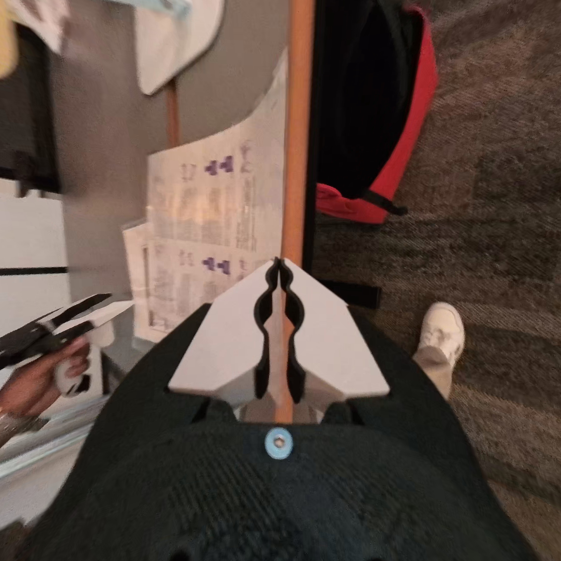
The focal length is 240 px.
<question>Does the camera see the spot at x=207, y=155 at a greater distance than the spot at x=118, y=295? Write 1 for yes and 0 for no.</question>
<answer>0</answer>
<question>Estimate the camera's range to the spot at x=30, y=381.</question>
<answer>approximately 315 mm</answer>
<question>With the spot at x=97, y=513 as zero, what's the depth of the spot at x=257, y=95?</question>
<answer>approximately 156 mm</answer>
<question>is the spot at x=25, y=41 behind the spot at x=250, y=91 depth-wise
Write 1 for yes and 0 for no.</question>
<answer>1</answer>
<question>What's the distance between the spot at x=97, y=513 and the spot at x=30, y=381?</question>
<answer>approximately 420 mm</answer>
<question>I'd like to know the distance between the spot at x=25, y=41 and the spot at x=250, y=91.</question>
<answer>approximately 1037 mm</answer>
